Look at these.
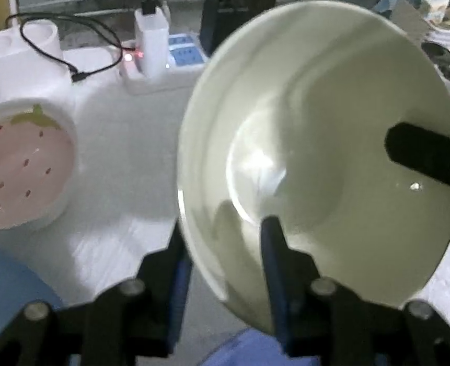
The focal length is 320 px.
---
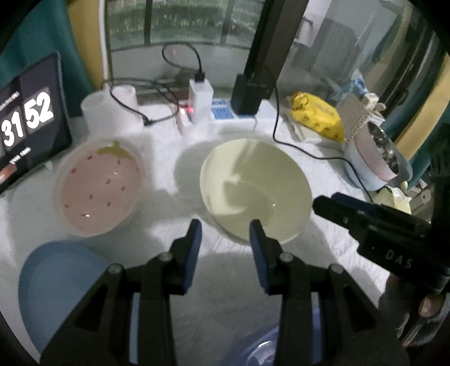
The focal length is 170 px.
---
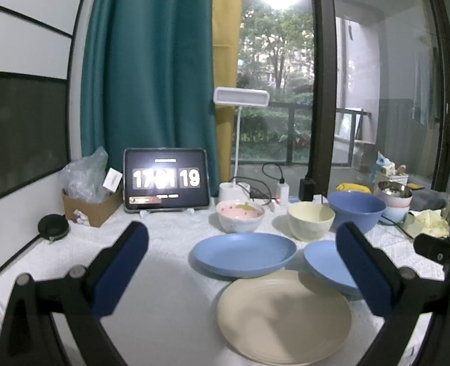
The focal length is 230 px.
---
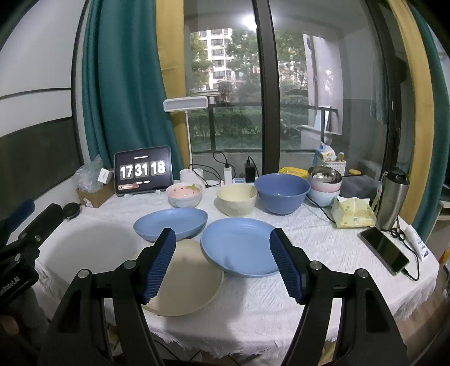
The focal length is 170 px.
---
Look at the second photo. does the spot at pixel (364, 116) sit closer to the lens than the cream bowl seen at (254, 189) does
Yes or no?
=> No.
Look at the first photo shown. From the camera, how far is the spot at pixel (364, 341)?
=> It's roughly 6.0 centimetres from the lens.
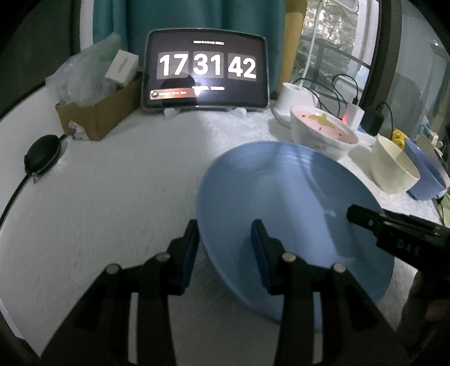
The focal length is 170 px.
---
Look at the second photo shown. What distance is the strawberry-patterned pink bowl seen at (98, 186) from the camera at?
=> Looks like 18.4 centimetres.
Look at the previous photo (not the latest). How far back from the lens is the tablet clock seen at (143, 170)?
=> The tablet clock seen at (143, 170) sits about 63.9 centimetres away.
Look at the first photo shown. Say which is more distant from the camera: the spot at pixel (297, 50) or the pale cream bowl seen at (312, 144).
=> The pale cream bowl seen at (312, 144) is deeper.
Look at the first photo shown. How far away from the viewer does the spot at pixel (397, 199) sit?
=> The depth is 13.6 centimetres.
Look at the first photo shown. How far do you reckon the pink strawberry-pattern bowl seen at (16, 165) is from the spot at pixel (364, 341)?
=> About 29.5 centimetres apart.
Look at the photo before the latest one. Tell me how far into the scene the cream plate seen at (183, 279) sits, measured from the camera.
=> Close to 29.1 centimetres.
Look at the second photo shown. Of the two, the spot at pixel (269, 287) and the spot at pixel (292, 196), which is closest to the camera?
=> I'd say the spot at pixel (269, 287).
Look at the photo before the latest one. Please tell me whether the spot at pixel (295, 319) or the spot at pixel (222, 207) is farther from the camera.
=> That's the spot at pixel (222, 207).
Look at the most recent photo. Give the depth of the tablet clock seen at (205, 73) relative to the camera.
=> Around 27.6 centimetres.
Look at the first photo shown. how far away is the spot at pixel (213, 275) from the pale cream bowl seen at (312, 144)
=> That's roughly 8.9 centimetres.
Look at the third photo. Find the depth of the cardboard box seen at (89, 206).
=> The camera is 47.7 centimetres from the cardboard box seen at (89, 206).
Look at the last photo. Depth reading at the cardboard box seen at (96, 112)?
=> 19.0 centimetres, roughly.
